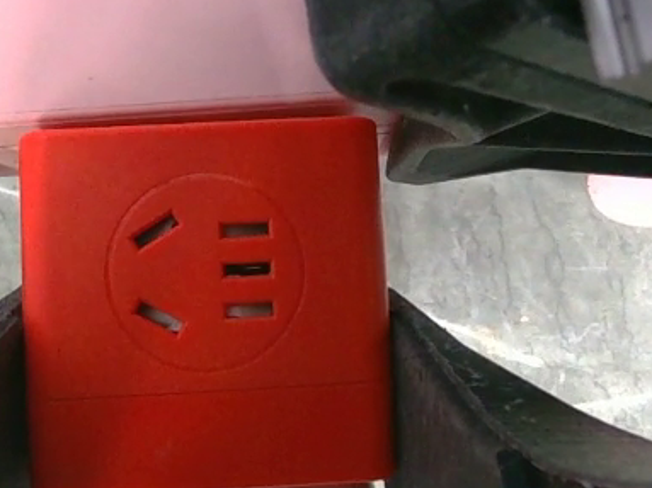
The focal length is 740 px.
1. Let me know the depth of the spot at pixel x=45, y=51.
11.8 cm.
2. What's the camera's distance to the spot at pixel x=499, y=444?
7.6 cm.
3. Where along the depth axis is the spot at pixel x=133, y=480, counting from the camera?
11.2 cm.
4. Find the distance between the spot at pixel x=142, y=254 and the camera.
11.3 cm.
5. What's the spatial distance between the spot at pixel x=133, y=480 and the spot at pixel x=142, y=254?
3.5 cm.
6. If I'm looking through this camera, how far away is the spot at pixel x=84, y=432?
11.1 cm.
